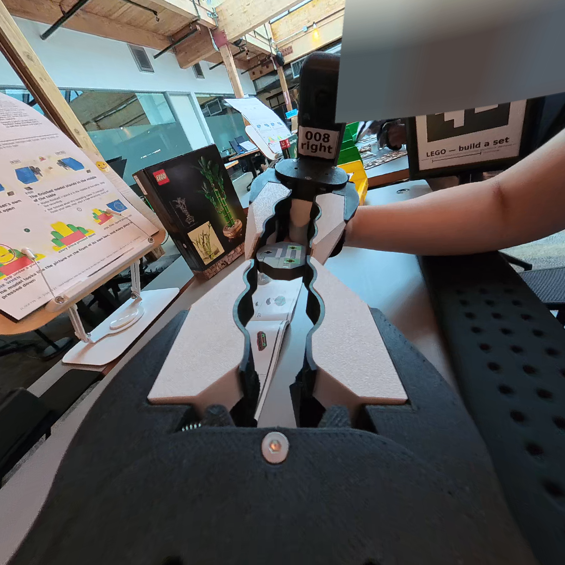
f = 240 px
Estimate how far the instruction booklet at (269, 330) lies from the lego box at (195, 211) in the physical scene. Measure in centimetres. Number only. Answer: 34.5
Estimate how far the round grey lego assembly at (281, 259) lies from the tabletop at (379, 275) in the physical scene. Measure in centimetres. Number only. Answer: 30.1
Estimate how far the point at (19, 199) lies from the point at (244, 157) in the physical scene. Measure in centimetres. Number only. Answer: 450.5
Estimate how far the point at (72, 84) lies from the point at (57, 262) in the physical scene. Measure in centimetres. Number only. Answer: 530.7
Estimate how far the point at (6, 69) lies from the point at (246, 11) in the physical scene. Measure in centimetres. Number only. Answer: 427.2
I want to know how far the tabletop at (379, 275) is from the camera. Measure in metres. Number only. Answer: 0.399
